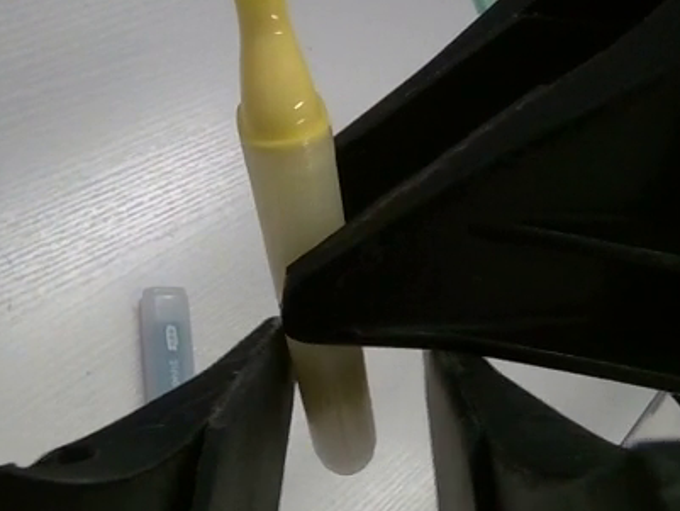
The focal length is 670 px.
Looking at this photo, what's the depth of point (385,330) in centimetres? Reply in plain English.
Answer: The depth is 11.2 centimeters.
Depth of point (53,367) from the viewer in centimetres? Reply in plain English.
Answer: It's 31.7 centimeters away.
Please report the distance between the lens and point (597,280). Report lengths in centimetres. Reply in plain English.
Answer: Estimated at 11.0 centimeters.
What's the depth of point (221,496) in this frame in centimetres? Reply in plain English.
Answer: Approximately 8.7 centimeters.
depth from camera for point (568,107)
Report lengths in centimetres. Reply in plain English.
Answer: Depth: 9.5 centimeters.
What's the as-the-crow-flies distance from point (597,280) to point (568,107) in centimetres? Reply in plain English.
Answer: Approximately 3.2 centimeters.
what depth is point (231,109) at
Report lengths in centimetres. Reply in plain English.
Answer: 40.4 centimeters, roughly.
